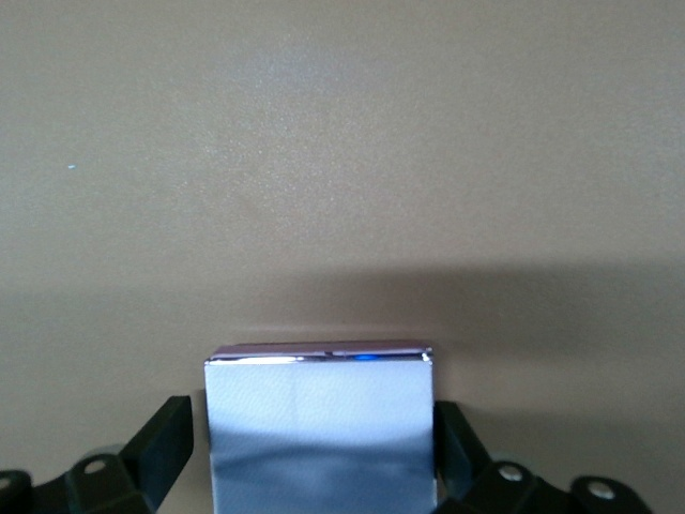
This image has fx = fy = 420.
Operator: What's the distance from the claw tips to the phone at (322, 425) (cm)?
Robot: 3.3 cm
